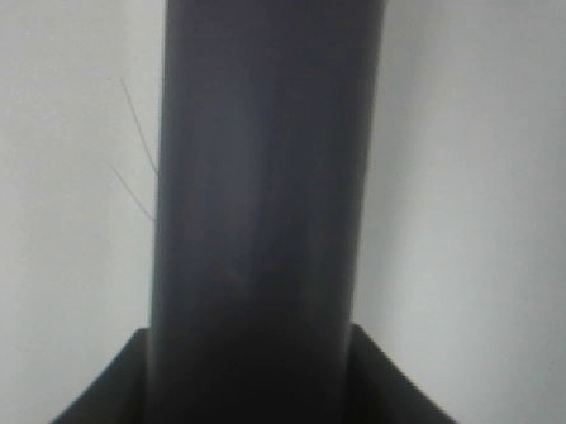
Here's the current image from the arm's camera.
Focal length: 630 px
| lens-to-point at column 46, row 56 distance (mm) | 218 |
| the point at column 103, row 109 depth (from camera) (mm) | 226 |
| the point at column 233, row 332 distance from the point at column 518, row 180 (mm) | 191 |
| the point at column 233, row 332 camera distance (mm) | 87 |
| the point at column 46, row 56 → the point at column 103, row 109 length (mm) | 26 |
